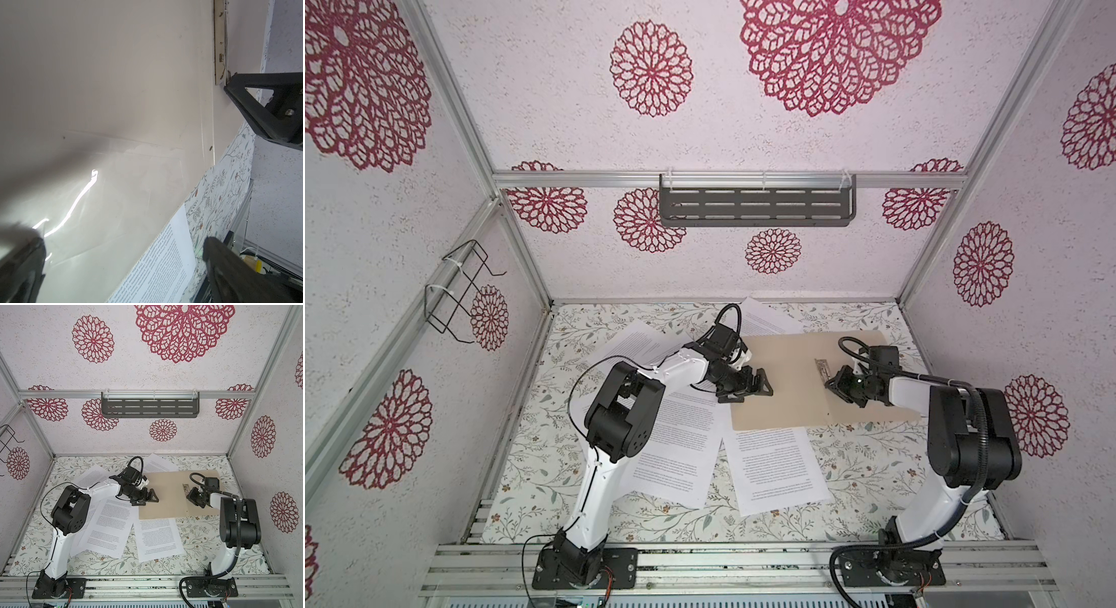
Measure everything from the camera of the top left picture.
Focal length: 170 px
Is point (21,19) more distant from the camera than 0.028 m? Yes
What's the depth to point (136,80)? 0.111 m
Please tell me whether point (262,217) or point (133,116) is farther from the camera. Point (262,217)
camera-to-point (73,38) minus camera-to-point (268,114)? -0.117 m
